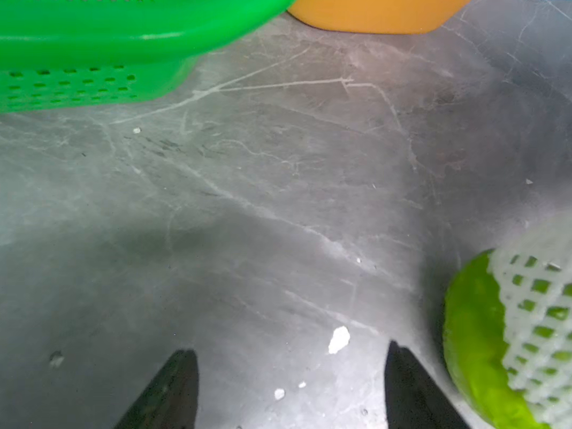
Input: Find: distance between gripper tips and the custard apple.
Output: 9.7cm
